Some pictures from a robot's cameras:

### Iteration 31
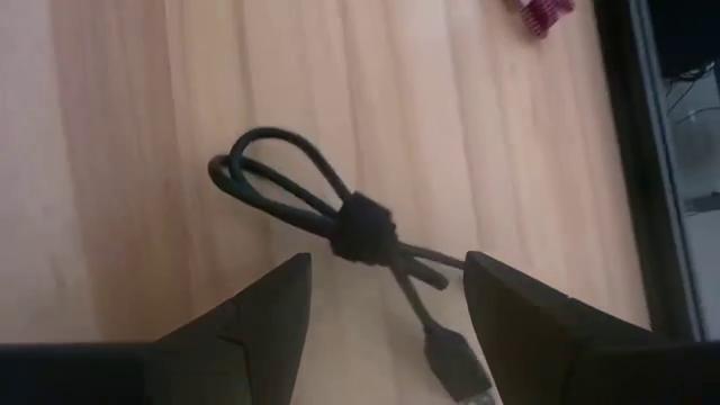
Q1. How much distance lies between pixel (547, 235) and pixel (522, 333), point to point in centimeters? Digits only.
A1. 12.7

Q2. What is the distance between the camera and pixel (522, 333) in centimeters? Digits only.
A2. 7.6

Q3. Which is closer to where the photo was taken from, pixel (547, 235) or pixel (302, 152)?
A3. pixel (302, 152)

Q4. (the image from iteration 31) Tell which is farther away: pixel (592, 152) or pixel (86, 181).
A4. pixel (592, 152)

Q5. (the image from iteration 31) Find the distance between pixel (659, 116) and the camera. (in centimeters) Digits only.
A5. 21.9


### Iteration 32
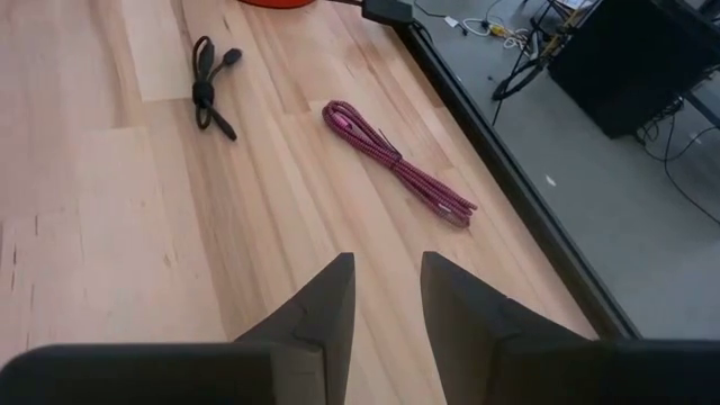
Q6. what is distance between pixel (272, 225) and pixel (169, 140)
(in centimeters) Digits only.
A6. 10.8

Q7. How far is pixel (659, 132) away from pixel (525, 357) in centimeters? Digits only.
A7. 293.4

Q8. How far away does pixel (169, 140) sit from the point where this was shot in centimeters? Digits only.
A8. 28.5

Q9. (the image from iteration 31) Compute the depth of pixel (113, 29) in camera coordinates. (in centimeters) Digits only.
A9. 10.4

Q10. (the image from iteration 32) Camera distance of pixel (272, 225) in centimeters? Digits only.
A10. 27.3

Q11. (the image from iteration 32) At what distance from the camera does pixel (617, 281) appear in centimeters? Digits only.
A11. 153.2

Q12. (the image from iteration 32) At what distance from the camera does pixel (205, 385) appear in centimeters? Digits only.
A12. 3.5

